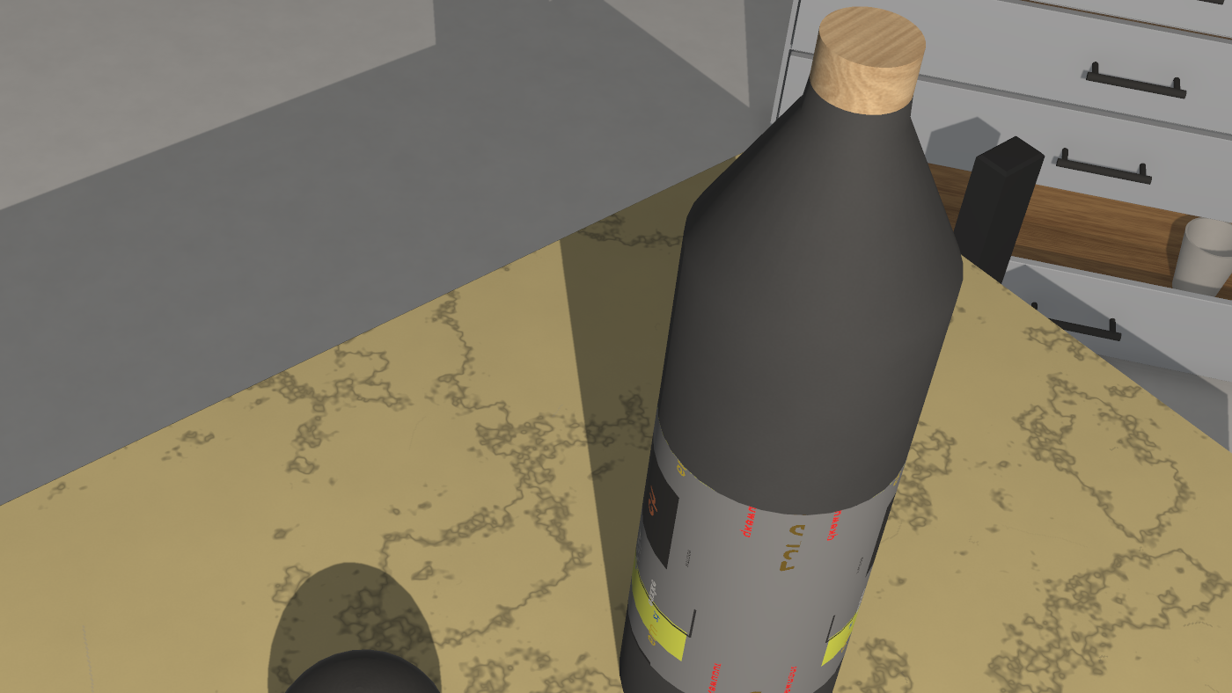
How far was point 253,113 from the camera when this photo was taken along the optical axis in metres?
2.412

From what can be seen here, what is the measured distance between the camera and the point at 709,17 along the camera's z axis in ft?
8.859

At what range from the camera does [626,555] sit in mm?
711

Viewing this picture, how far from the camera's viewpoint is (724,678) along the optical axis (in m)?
0.600

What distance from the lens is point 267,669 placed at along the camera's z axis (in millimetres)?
654

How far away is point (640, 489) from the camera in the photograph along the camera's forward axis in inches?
29.06

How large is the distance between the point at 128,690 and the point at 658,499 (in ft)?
0.768

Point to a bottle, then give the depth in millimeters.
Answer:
(792, 380), 490 millimeters

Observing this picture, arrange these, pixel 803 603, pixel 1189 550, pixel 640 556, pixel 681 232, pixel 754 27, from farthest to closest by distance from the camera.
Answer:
pixel 754 27, pixel 681 232, pixel 1189 550, pixel 640 556, pixel 803 603

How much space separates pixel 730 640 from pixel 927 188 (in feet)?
0.626

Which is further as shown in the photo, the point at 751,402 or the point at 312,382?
the point at 312,382

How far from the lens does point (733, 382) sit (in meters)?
0.501

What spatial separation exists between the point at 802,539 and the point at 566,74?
207.3cm

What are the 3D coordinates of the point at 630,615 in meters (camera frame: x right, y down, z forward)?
(0.006, 0.104, 0.633)

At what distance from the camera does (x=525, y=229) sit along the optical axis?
7.477 feet

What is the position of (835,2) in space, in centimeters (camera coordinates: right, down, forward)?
(28.1, -44.1, 208.7)

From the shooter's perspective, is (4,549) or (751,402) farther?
(4,549)

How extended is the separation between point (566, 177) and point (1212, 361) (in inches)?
36.44
